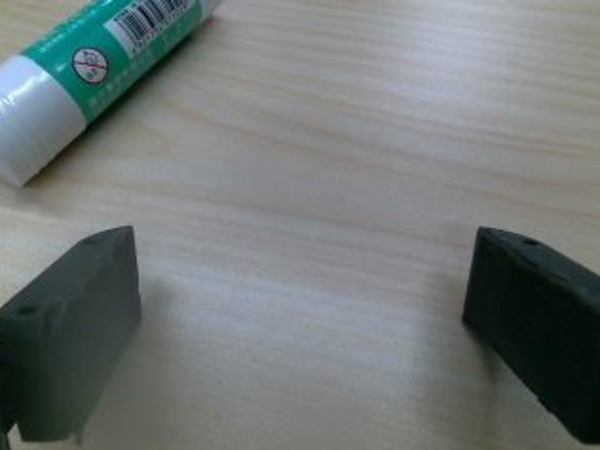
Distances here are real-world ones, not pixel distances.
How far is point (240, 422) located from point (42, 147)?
8.7cm

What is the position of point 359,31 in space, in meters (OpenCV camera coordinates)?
(0.022, -0.071, 0.154)

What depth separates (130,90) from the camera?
0.436ft

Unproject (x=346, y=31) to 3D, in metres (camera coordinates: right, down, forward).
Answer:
(0.017, -0.071, 0.154)

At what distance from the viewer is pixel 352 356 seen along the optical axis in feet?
0.32

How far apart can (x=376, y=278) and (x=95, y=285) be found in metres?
0.07

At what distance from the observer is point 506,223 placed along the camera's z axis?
119 mm

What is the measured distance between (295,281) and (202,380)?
0.03 metres

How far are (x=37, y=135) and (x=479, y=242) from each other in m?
0.11

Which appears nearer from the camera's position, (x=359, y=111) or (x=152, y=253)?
(x=152, y=253)

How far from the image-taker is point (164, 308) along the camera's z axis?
100 millimetres

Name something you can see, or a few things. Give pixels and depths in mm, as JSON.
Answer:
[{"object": "glue stick", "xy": [73, 71], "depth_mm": 106}]

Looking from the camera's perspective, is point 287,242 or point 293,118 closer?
point 287,242

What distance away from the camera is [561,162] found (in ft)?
0.43

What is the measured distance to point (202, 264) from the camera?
0.11 metres

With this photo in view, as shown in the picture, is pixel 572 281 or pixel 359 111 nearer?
pixel 572 281

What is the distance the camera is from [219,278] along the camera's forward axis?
105 millimetres

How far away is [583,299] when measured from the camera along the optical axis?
0.07 metres
